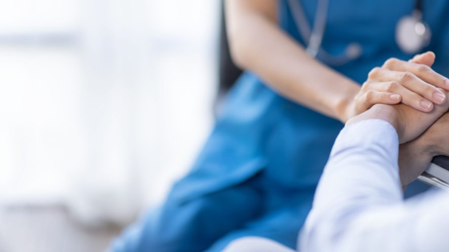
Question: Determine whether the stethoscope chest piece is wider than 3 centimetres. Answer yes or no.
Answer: Yes.

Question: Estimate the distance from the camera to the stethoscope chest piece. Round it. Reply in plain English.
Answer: The distance between the lens and the stethoscope chest piece is 125 centimetres.

